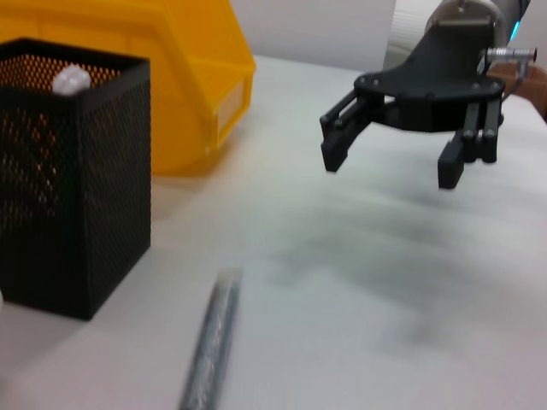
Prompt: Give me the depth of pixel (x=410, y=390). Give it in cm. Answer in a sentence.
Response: Pixel (x=410, y=390) is at a depth of 23.5 centimeters.

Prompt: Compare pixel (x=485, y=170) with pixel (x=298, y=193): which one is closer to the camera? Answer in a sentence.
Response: Comparing pixel (x=485, y=170) and pixel (x=298, y=193), the smaller distance from the camera belongs to pixel (x=298, y=193).

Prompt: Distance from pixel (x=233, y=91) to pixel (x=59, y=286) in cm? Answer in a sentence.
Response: The direct distance between pixel (x=59, y=286) and pixel (x=233, y=91) works out to 22.6 centimeters.

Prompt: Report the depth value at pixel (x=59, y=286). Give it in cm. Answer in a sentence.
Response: The distance between the camera and pixel (x=59, y=286) comes out to 24.5 centimeters.

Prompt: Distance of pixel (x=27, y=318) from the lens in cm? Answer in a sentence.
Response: The estimated depth of pixel (x=27, y=318) from the camera is 25.0 centimeters.

